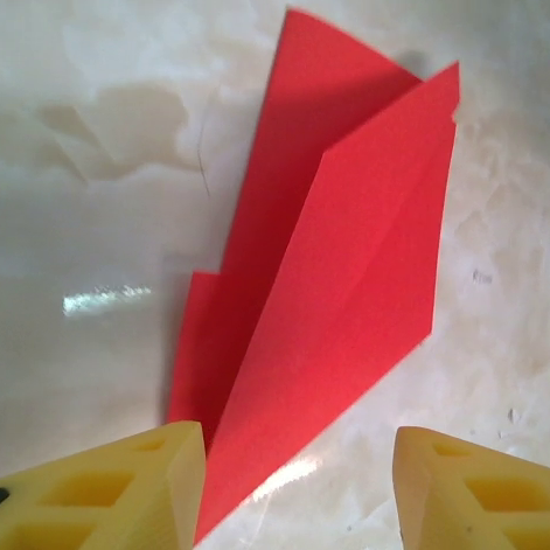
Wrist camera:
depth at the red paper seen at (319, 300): 158 millimetres
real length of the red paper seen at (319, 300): 171 millimetres
